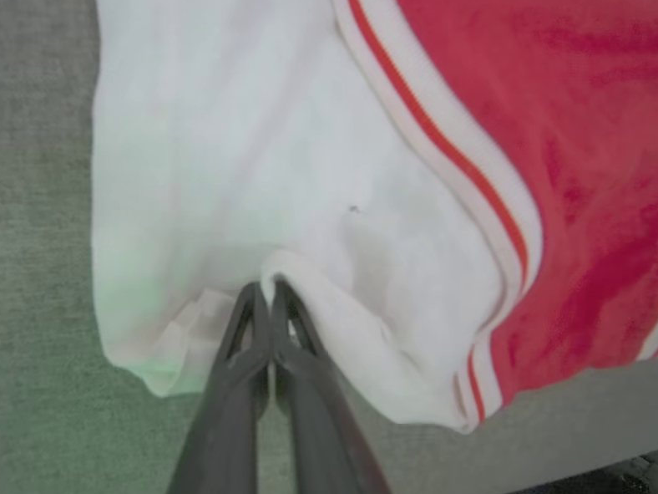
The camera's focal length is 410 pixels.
Where along the depth axis is the surface at x=33, y=101, counting from the camera? Reply in plain English. In this image, the depth of the surface at x=33, y=101 is roughly 0.105 meters.
How much distance lies between the surface at x=15, y=31 and the surface at x=45, y=133, point to point? Reply in plain English. Measured in 3D, the distance from the surface at x=15, y=31 to the surface at x=45, y=133 is 0.030 meters.
What is the distance between the camera and the surface at x=9, y=131? Reply in plain English. The camera's distance to the surface at x=9, y=131 comes out to 0.104 meters.
Tell me the distance from the viewpoint to the surface at x=65, y=367. Reply in plain English. The distance between the lens and the surface at x=65, y=367 is 0.115 meters.
need distance the surface at x=2, y=80 to the surface at x=65, y=367
Reply in plain English. In the real scene, the surface at x=2, y=80 and the surface at x=65, y=367 are separated by 0.086 meters, point to point.
The surface at x=2, y=80 — depth? Reply in plain English. The surface at x=2, y=80 lies at roughly 0.101 meters from the camera.
Judge whether the surface at x=15, y=31 lies more than 0.2 meters away from the camera. Answer yes or no. No.
What's the camera's distance to the surface at x=45, y=133? Reply in plain English. The distance between the lens and the surface at x=45, y=133 is 0.107 meters.
